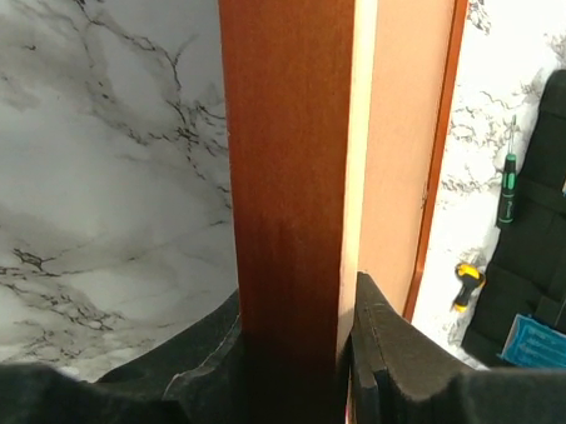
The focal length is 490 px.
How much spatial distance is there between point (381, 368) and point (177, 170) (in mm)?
204

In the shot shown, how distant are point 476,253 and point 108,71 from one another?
1.582ft

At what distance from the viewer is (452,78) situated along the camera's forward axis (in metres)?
0.365

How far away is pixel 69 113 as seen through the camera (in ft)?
0.709

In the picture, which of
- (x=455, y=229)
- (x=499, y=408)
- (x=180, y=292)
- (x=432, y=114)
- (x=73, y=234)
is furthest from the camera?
(x=455, y=229)

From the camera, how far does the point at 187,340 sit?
0.302 ft

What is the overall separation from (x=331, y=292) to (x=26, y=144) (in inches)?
6.76

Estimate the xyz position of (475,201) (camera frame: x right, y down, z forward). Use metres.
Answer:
(0.209, -0.011, 0.515)

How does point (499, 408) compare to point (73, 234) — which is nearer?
point (499, 408)

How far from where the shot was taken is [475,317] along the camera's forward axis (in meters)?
0.634

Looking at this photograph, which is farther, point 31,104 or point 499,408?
point 31,104

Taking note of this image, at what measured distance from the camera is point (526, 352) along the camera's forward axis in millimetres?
555

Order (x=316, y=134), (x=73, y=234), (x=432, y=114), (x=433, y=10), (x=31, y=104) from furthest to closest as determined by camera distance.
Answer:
1. (x=432, y=114)
2. (x=433, y=10)
3. (x=73, y=234)
4. (x=31, y=104)
5. (x=316, y=134)

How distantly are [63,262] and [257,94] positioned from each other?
196mm

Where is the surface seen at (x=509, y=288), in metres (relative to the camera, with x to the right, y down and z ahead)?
(0.281, 0.095, 0.582)

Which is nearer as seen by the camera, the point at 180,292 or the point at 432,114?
the point at 180,292

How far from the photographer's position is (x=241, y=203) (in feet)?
0.275

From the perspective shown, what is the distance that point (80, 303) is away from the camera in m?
0.253

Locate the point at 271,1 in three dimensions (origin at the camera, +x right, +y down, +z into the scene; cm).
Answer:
(-0.2, -2.9, 6.9)

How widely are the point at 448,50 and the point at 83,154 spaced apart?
264 mm

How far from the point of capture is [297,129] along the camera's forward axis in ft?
0.245

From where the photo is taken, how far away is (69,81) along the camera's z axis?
0.692 feet

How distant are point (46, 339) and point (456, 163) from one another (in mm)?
364
